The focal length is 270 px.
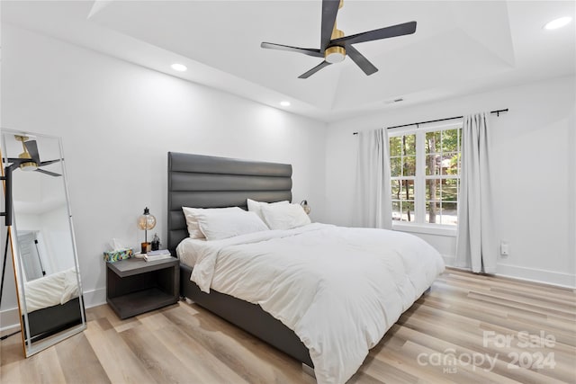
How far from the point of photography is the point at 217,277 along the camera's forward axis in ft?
7.80

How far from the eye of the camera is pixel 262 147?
168 inches

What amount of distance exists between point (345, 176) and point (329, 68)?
2004 mm

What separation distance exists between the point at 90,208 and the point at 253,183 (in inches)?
76.7

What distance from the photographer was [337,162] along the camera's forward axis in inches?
210

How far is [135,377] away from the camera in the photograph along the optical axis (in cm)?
167

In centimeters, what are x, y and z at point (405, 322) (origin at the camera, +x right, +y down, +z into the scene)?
(102, 113, 238)

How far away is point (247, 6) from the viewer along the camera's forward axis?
2674 millimetres

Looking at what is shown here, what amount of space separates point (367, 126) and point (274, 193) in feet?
7.00

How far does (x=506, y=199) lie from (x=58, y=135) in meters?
5.14

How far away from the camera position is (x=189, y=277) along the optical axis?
2725mm

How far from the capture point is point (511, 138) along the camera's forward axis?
361 centimetres

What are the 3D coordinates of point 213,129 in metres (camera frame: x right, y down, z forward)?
(-0.99, -0.83, 3.65)

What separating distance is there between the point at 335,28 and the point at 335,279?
72.6 inches

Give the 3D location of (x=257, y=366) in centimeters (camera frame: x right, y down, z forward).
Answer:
(-20, 113, 178)

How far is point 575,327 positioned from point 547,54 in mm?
2605

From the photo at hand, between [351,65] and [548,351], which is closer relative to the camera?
[548,351]

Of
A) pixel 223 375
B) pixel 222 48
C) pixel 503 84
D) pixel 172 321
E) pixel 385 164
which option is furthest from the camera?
pixel 385 164

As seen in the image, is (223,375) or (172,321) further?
(172,321)

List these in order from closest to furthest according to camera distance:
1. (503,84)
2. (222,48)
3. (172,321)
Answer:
(172,321) → (222,48) → (503,84)

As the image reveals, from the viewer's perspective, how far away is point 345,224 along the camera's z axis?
5191 mm

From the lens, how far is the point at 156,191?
310 cm

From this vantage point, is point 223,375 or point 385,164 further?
point 385,164
